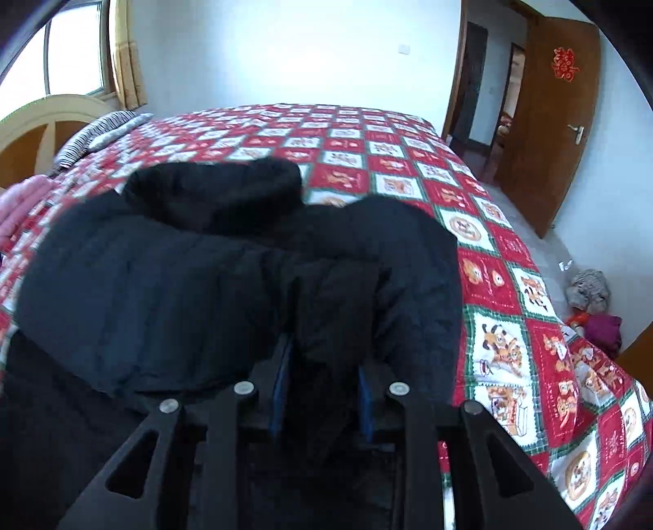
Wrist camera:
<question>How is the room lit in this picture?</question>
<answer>Bright daylight comes in through a window at the upper left.</answer>
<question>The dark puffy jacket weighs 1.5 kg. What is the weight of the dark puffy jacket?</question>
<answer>1.5 kg</answer>
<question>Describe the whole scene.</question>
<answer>This is a bedroom seen from just above a bed, with a black gripper at the bottom of the view. A dark puffy garment lies on a patterned red and white cover, with pillows near the headboard on the left. A wooden door stands open at the back right, and some bundled items are on the floor near it.</answer>
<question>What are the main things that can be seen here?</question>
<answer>A bed with a patterned cover, a dark puffy jacket, pillows, a window, a curtain, an open wooden door, bundled items on the floor and a black gripper.</answer>
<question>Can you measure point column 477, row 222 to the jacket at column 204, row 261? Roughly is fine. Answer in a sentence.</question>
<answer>That's roughly 0.35 meters.</answer>
